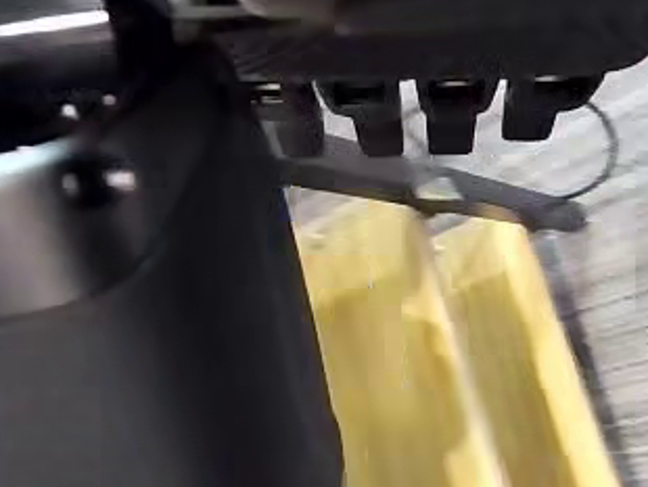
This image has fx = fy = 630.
Checking point (136, 302) against point (548, 57), the farther from the camera turns out to be point (548, 57).
From the lens, point (59, 421) is about 54 millimetres away.
Point (203, 34) lies at roughly 68 millimetres from the camera.
